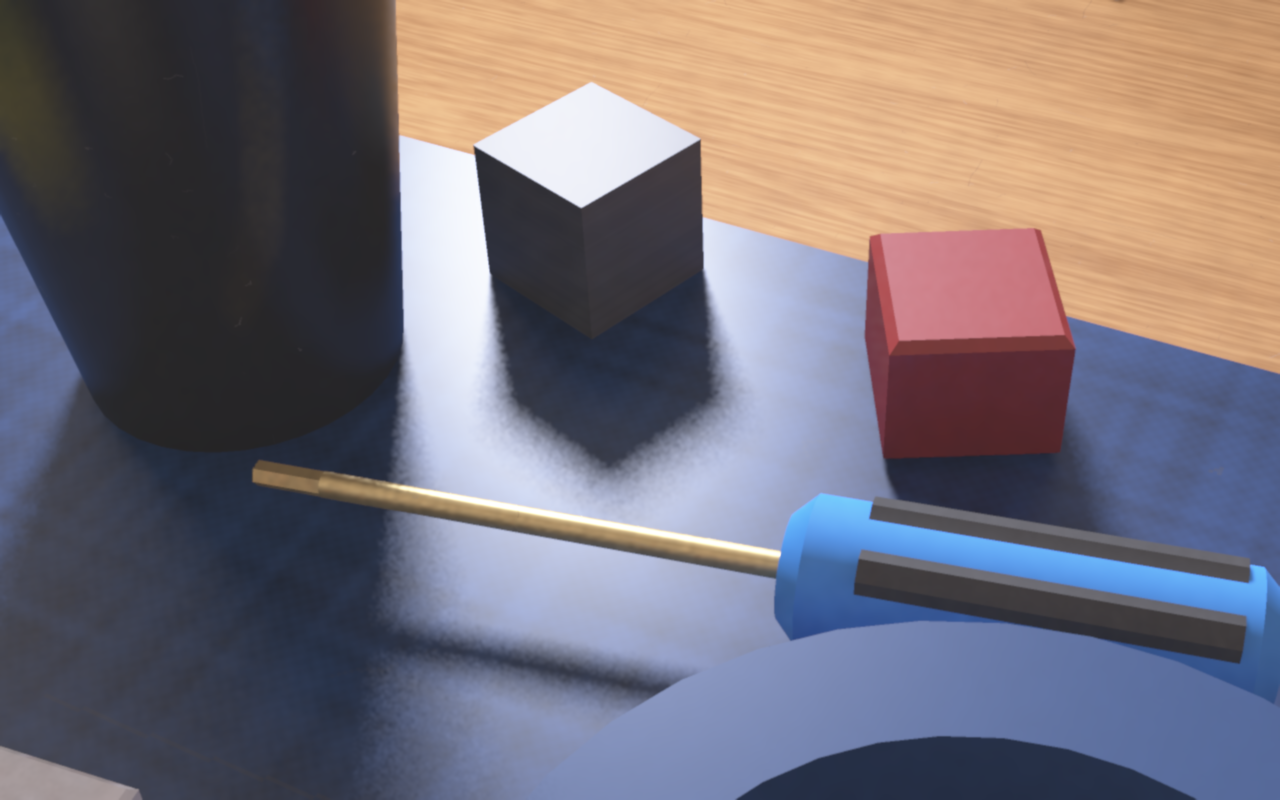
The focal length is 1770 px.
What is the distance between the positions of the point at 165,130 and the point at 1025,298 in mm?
117

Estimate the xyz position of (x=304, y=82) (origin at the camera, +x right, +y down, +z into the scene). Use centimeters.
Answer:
(-4.2, -4.0, 22.3)

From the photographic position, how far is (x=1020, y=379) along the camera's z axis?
0.242 meters

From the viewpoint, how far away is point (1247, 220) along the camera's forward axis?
4.485ft

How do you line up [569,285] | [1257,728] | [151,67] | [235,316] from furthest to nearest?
[569,285] > [235,316] > [151,67] > [1257,728]

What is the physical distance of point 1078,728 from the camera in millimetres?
186

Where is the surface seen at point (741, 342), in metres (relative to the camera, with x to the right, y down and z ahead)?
(0.016, -0.009, 0.275)

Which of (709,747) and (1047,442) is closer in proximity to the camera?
(709,747)

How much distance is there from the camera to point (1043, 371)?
0.790 ft

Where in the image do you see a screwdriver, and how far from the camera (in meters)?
[926,571], 0.209 meters

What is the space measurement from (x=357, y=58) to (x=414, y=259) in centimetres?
6.9

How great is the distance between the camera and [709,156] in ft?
4.816

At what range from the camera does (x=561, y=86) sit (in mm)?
1562

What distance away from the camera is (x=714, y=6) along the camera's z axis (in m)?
1.658

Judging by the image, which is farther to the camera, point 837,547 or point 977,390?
point 977,390

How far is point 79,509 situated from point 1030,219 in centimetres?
120.2

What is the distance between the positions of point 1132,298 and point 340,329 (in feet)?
3.689

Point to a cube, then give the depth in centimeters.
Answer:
[591, 207], 26.2 centimeters

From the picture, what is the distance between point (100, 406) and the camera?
26.7 centimetres
